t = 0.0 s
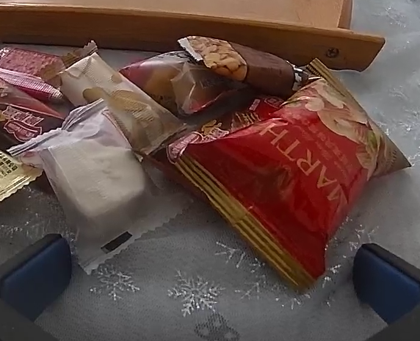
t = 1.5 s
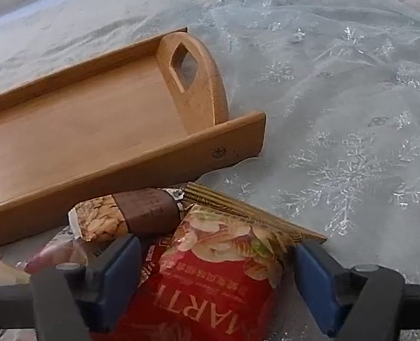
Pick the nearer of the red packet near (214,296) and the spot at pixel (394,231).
red packet near (214,296)
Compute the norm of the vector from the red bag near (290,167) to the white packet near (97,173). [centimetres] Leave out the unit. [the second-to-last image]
7
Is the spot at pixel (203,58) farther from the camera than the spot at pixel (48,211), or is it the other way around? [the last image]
spot at pixel (203,58)
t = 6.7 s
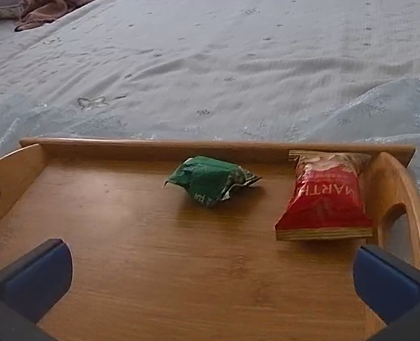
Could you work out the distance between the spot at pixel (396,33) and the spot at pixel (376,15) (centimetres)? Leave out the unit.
11
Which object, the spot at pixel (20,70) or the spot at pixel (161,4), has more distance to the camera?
spot at pixel (161,4)
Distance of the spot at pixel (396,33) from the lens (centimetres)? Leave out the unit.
67
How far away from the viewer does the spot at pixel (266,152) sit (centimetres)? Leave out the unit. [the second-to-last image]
26
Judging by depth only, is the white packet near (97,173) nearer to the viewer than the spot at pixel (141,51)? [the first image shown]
yes
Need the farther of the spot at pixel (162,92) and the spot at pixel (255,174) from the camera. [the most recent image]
spot at pixel (162,92)
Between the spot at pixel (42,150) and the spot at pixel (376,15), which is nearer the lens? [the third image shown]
spot at pixel (42,150)
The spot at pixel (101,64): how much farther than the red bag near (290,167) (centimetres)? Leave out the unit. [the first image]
6
